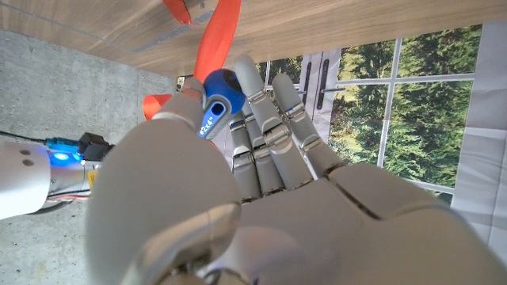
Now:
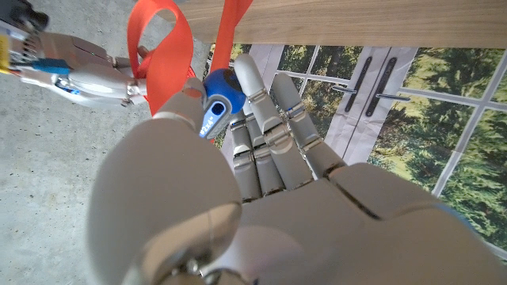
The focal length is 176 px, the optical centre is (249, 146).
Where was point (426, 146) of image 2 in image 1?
[365, 121]
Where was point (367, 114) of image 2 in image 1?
[318, 107]
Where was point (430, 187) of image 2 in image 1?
[376, 152]
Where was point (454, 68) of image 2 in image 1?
[368, 59]
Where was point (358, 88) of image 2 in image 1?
[307, 88]
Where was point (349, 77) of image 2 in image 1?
[298, 82]
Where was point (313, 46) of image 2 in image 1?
[265, 62]
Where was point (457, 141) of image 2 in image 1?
[384, 112]
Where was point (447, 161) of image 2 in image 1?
[381, 129]
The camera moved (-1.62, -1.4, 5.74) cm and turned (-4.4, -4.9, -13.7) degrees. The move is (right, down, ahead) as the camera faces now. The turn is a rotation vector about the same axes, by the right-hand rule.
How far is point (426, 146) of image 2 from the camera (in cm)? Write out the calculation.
Match in image 1: (365, 121)
Lens distortion: small
With the camera's turn undone = (365, 121) rotated by (4.4, 4.9, 13.7) degrees = (393, 137)
Disparity in x = 393 - 426 = -33 px
Pixels from centre = 393 - 249 = 144 px
Depth = (focal length * move right - pixels from centre * move ahead) / disparity = (176 * (-1.62) - 144 * 5.74) / (-33) = (-285.12 - 826.56) / (-33) = -1111.68 / (-33) = 33.7 cm
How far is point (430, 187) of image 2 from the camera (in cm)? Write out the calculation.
Match in image 1: (376, 152)
Lens distortion: small
With the camera's turn undone = (376, 152) rotated by (4.4, 4.9, 13.7) degrees = (396, 172)
Disparity in x = 396 - 430 = -34 px
Pixels from centre = 396 - 249 = 147 px
Depth = (focal length * move right - pixels from centre * move ahead) / disparity = (176 * (-1.62) - 147 * 5.74) / (-34) = (-285.12 - 843.78) / (-34) = -1128.9 / (-34) = 33.2 cm
